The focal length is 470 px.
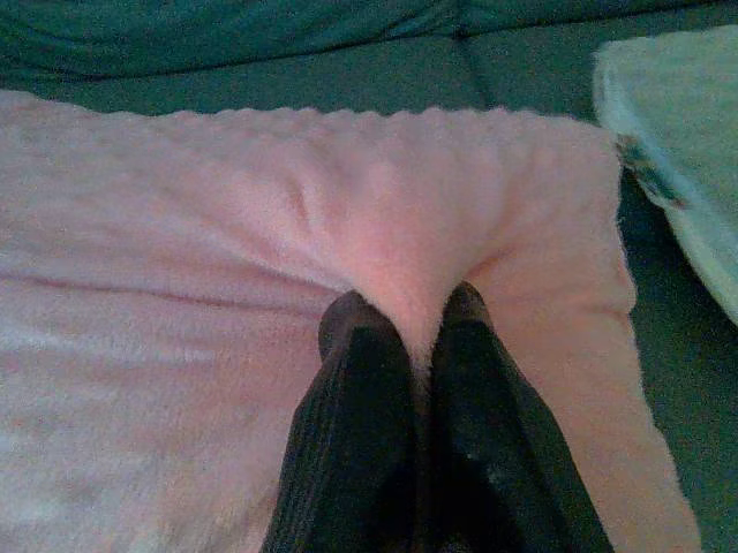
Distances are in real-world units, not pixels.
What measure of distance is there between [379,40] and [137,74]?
0.243 m

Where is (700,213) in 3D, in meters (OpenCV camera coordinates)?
(0.147, -0.026, 0.204)

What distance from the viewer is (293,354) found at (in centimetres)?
9.8

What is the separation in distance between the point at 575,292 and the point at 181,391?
3.81 inches

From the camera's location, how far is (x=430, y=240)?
90 mm

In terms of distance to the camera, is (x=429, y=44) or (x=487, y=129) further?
(x=429, y=44)

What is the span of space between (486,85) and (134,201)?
0.343 m

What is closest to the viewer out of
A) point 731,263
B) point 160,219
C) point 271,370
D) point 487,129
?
point 271,370

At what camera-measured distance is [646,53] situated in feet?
0.919

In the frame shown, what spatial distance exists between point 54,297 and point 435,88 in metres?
0.356

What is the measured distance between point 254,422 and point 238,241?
4.4 centimetres

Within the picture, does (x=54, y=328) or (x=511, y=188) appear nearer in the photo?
(x=54, y=328)

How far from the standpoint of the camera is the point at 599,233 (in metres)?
0.133

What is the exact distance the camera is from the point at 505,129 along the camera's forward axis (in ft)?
0.499

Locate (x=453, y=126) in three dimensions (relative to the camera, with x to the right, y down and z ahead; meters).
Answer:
(0.027, -0.047, 0.149)

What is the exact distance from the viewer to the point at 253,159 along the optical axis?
0.127 metres

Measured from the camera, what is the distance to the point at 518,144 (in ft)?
0.477

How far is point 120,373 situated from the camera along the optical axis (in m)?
0.097

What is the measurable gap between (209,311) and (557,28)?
1.512 ft

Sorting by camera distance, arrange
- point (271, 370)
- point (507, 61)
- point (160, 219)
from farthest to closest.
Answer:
point (507, 61)
point (160, 219)
point (271, 370)

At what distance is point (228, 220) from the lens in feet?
0.378

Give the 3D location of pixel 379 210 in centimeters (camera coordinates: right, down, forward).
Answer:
(0.2, -1.3, 9.5)
